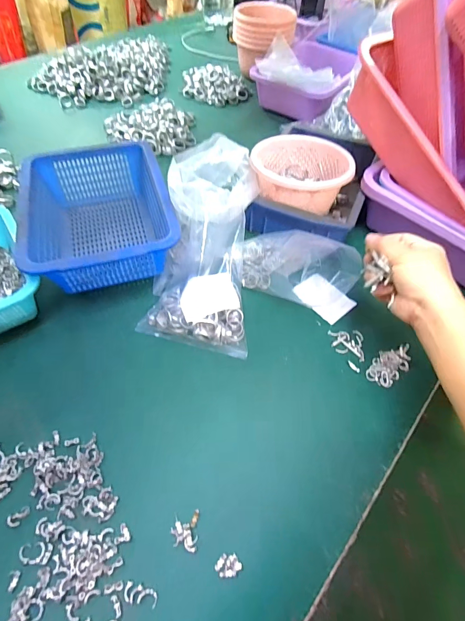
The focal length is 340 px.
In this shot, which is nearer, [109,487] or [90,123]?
[109,487]

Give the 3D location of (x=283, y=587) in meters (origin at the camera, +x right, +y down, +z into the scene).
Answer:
(0.043, 0.237, 0.287)

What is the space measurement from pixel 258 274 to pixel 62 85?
0.690 m

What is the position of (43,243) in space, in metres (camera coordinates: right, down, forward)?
(-0.242, -0.086, 0.429)

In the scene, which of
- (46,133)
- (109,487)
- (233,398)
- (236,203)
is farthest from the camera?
(46,133)

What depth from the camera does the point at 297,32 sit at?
950 millimetres

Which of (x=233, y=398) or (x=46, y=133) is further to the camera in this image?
(x=46, y=133)

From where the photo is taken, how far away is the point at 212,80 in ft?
2.646

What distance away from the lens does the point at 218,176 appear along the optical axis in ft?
1.493

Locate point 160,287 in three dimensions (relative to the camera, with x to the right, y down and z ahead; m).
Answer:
(-0.102, -0.032, 0.476)

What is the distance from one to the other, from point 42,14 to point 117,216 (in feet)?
6.917

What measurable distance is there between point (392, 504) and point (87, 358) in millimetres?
966

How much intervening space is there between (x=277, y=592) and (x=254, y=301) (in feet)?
1.016

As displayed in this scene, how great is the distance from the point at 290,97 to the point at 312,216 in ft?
1.386

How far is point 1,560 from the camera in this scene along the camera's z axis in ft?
0.961

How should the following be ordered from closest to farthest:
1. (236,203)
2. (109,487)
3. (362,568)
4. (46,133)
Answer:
1. (109,487)
2. (236,203)
3. (46,133)
4. (362,568)

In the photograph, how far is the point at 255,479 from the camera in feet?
1.090

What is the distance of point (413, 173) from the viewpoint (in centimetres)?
45.0

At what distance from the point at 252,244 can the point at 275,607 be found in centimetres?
42.5

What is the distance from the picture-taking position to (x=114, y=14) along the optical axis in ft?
6.644

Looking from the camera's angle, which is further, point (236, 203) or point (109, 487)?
point (236, 203)

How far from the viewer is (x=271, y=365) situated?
0.409m

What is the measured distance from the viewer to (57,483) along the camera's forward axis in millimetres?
328
